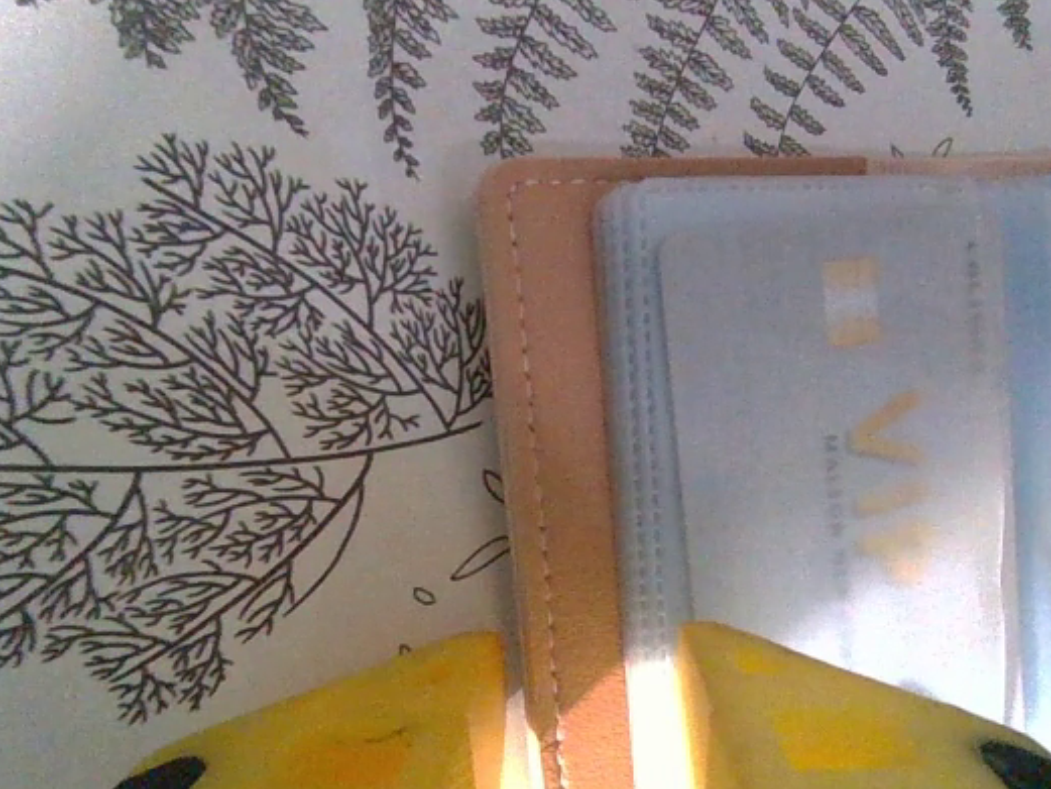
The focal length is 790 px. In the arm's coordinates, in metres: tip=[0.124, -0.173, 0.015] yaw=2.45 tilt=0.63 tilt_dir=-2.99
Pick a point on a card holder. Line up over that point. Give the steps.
Card holder: at (559, 499)
Going straight down, the gripper lands at: (590, 665)
Offset right in the picture ≈ -0.004 m
Offset up in the picture ≈ 0.020 m
Picture right, in the arm's axes = (cos(yaw), sin(yaw)) = (cos(2.45), sin(2.45)) = (-0.770, 0.638)
Picture up, in the arm's axes = (-sin(yaw), cos(yaw)) = (-0.638, -0.770)
Move = offset right × picture right + offset up × picture up = -0.004 × (-0.770, 0.638) + 0.020 × (-0.638, -0.770) = (-0.010, -0.018) m
New position = tip + move = (0.124, -0.173) + (-0.010, -0.018) = (0.114, -0.191) m
Length of the move = √((-0.010)² + (-0.018)²) = 0.021 m
Lined up already (within 0.02 m)? 0.021 ≥ 0.02, so no
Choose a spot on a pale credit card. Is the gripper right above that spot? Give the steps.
Pale credit card: at (832, 459)
Going straight down, the gripper lands at: (590, 665)
Offset right in the picture ≈ 0.031 m
Offset up in the picture ≈ 0.023 m
Picture right, in the arm's axes = (cos(yaw), sin(yaw)) = (cos(2.45), sin(2.45)) = (-0.770, 0.638)
Picture up, in the arm's axes = (-sin(yaw), cos(yaw)) = (-0.638, -0.770)
Move = offset right × picture right + offset up × picture up = 0.031 × (-0.770, 0.638) + 0.023 × (-0.638, -0.770) = (-0.039, 0.002) m
New position = tip + move = (0.124, -0.173) + (-0.039, 0.002) = (0.085, -0.171) m
Length of the move = √((-0.039)² + 0.002²) = 0.039 m
Lined up (within 0.02 m)? 0.039 ≥ 0.02, so no
